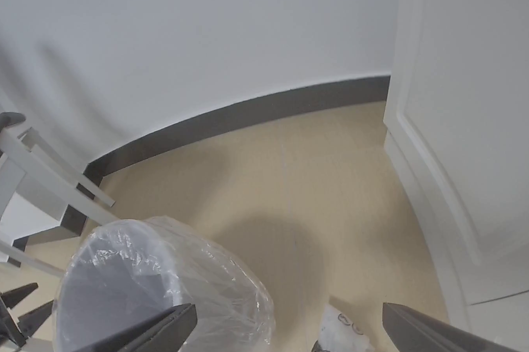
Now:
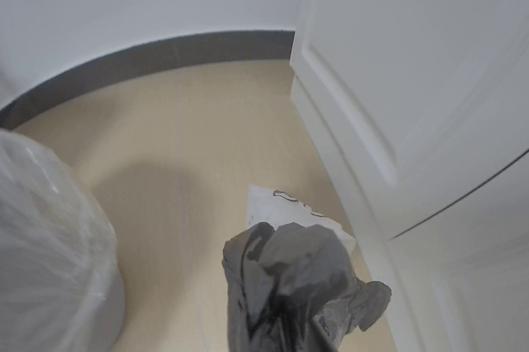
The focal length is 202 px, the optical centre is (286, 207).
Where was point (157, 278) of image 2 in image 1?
[275, 316]
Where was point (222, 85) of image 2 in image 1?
[320, 138]
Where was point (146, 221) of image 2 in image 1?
[266, 268]
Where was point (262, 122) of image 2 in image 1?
[361, 178]
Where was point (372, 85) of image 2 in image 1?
[466, 175]
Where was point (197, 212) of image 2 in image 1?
[309, 264]
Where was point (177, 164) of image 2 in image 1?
[289, 219]
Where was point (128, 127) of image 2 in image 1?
[241, 180]
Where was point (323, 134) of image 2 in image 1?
[418, 194]
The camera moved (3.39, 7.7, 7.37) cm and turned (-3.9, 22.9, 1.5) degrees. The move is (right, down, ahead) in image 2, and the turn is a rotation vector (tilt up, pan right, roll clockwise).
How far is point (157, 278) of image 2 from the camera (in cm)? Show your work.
In image 1: (275, 316)
Lens distortion: too large to triangulate
Estimated depth ≈ 25.3 cm
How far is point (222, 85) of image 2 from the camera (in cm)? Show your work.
In image 1: (320, 138)
Lens distortion: too large to triangulate
Estimated depth ≈ 45.1 cm
